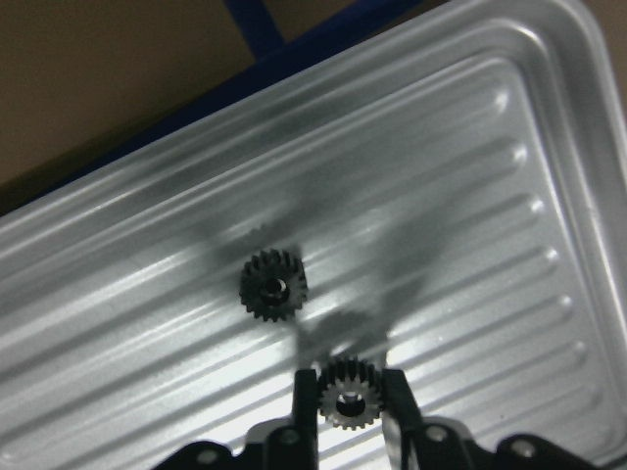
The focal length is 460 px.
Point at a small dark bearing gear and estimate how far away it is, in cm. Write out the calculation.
Position in the image: (272, 288)
Edges: (273, 250), (273, 320)
Size in pixels = 320 - 250 = 70 px
Actual size ~ 2.2 cm
Distance = focal length * actual size / size in pixels = 460 * 2.2 / 70 = 14.5 cm
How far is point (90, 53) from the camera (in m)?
0.13
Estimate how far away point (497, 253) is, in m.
0.15
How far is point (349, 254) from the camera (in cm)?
15.2
